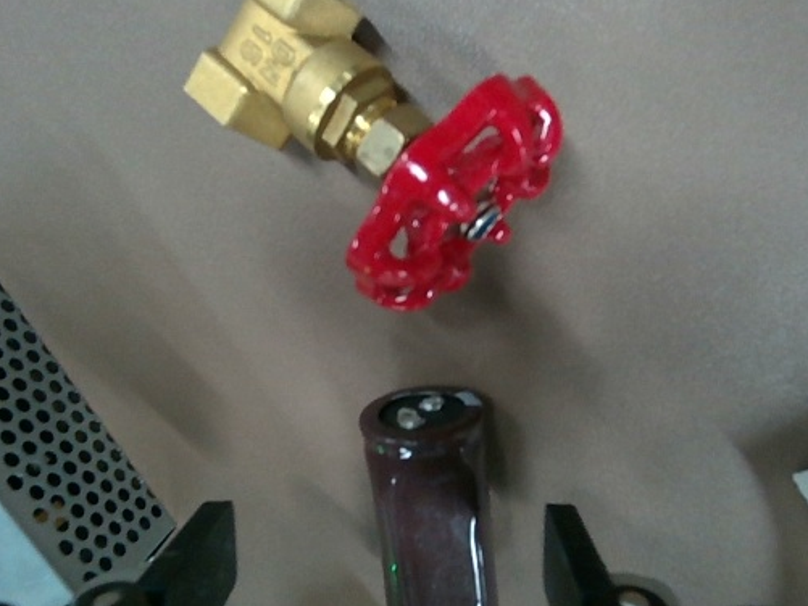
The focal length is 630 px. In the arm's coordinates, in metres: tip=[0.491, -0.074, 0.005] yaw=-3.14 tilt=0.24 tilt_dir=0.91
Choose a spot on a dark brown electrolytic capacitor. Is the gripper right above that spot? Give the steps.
Dark brown electrolytic capacitor: at (429, 522)
Going straight down, the gripper lands at: (388, 546)
Offset right in the picture ≈ 0.014 m
Offset up in the picture ≈ 0.018 m
Picture right, in the arm's axes = (cos(yaw), sin(yaw)) = (cos(-3.14), sin(-3.14)) = (-1.000, -0.002)
Picture up, in the arm's axes = (-sin(yaw), cos(yaw)) = (0.002, -1.000)
Move = offset right × picture right + offset up × picture up = 0.014 × (-1.000, -0.002) + 0.018 × (0.002, -1.000) = (-0.014, -0.018) m
Goal = tip + move = (0.491, -0.074) + (-0.014, -0.018) = (0.477, -0.092) m
Length of the move = √((-0.014)² + (-0.018)²) = 0.023 m
Lined up (within 0.02 m)? 0.023 ≥ 0.02, so no
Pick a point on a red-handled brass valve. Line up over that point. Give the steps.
Red-handled brass valve: at (455, 190)
Going straight down, the gripper lands at: (388, 546)
Offset right in the picture ≈ 0.022 m
Offset up in the picture ≈ 0.095 m
Picture right, in the arm's axes = (cos(yaw), sin(yaw)) = (cos(-3.14), sin(-3.14)) = (-1.000, -0.002)
Picture up, in the arm's axes = (-sin(yaw), cos(yaw)) = (0.002, -1.000)
Move = offset right × picture right + offset up × picture up = 0.022 × (-1.000, -0.002) + 0.095 × (0.002, -1.000) = (-0.022, -0.095) m
Goal = tip + move = (0.491, -0.074) + (-0.022, -0.095) = (0.469, -0.169) m
Length of the move = √((-0.022)² + (-0.095)²) = 0.098 m
Lined up before moving (within 0.02 m)? 0.098 ≥ 0.02, so no
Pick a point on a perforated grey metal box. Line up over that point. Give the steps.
Perforated grey metal box: at (21, 418)
Going straight down, the gripper lands at: (388, 546)
Offset right in the picture ≈ -0.099 m
Offset up in the picture ≈ 0.032 m
Picture right, in the arm's axes = (cos(yaw), sin(yaw)) = (cos(-3.14), sin(-3.14)) = (-1.000, -0.002)
Picture up, in the arm's axes = (-sin(yaw), cos(yaw)) = (0.002, -1.000)
Move = offset right × picture right + offset up × picture up = -0.099 × (-1.000, -0.002) + 0.032 × (0.002, -1.000) = (0.099, -0.032) m
Goal = tip + move = (0.491, -0.074) + (0.099, -0.032) = (0.590, -0.106) m
Length of the move = √(0.099² + (-0.032)²) = 0.104 m
Lined up before moving (within 0.02 m)? 0.104 ≥ 0.02, so no
